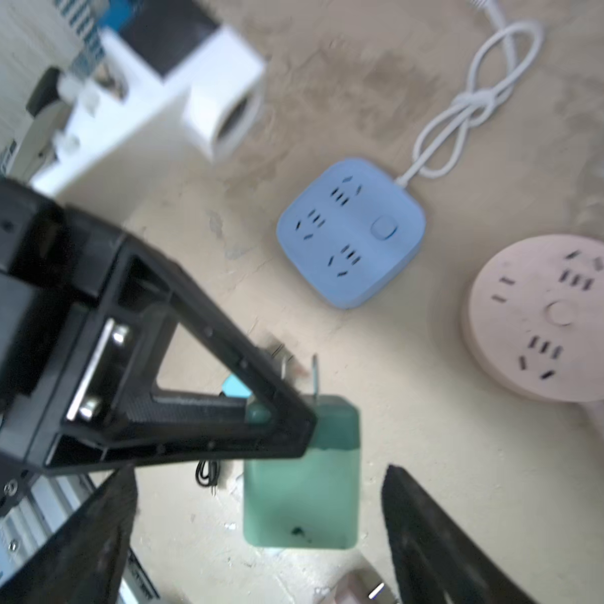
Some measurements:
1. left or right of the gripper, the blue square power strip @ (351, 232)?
right
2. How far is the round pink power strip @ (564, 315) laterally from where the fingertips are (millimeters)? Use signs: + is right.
190
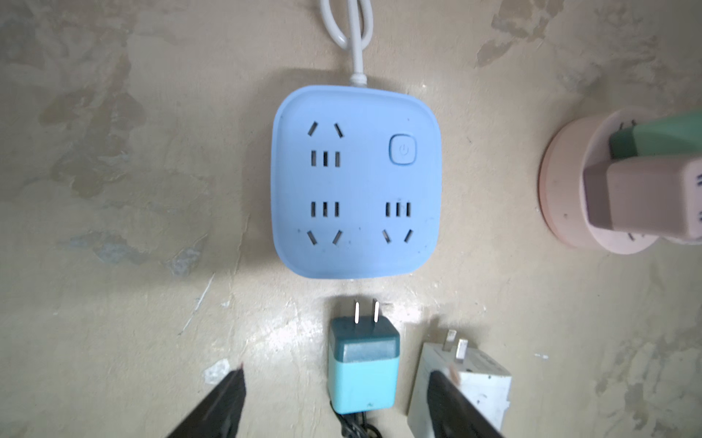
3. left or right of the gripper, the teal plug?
right
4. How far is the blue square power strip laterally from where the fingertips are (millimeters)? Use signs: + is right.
8
